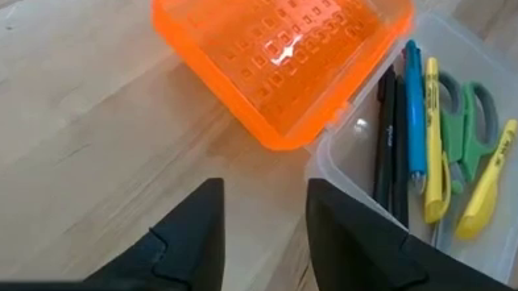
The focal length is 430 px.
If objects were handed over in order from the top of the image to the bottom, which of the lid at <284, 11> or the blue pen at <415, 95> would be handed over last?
the blue pen

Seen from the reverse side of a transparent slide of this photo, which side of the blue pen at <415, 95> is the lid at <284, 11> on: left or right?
right

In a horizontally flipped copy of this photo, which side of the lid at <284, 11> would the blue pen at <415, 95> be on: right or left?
left

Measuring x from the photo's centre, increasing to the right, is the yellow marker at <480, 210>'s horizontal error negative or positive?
positive

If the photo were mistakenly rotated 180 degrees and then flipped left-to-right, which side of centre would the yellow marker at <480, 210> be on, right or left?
right

